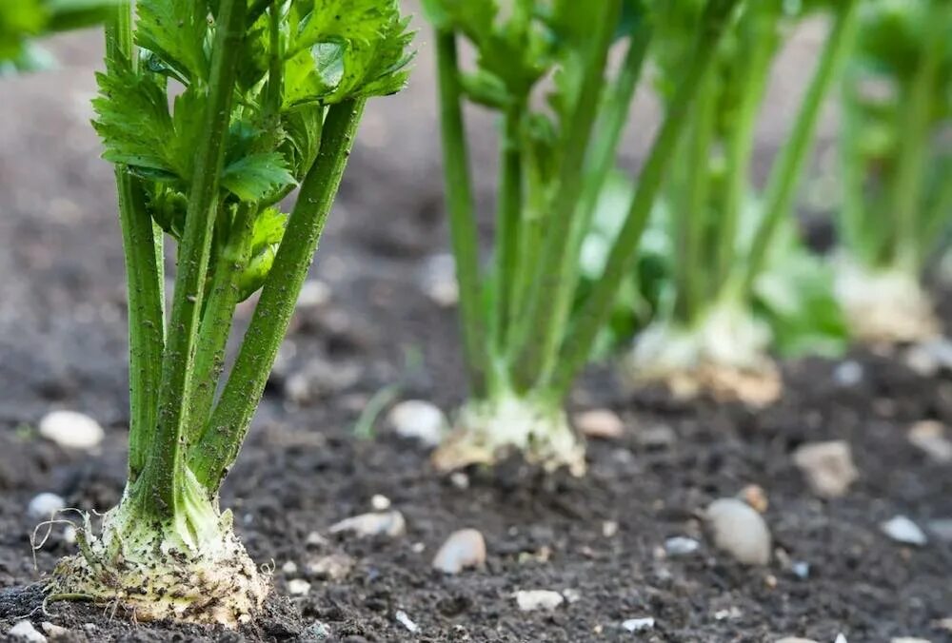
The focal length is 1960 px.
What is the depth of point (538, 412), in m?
1.044
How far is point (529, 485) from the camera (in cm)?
101.9
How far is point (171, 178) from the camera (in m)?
0.754
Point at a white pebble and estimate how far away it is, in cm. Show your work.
Location: (373, 524)
Endpoints: (330, 527), (406, 522)
Apparent size = √((406 − 330)² + (527 − 522)²) = 76 px
Actual size ≈ 3.7 cm
Depth = focal length × actual size ÷ apparent size = 1960 × 3.7 ÷ 76 = 95.4 cm
